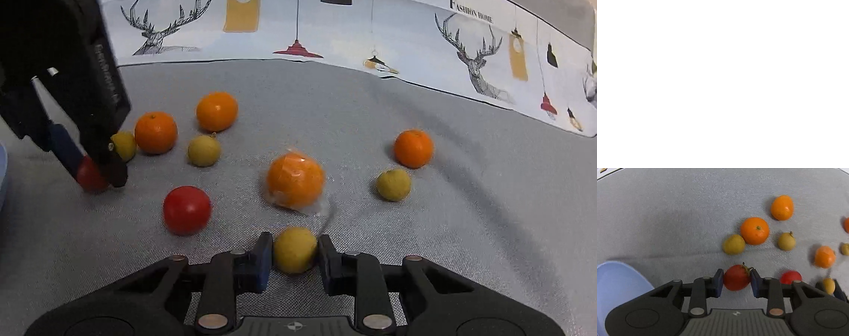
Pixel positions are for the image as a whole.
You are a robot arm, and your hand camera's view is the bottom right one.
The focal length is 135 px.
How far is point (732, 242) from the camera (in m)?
0.167
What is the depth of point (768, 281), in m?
0.102
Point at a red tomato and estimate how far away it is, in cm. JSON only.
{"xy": [736, 278], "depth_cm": 13.9}
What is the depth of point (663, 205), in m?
0.182
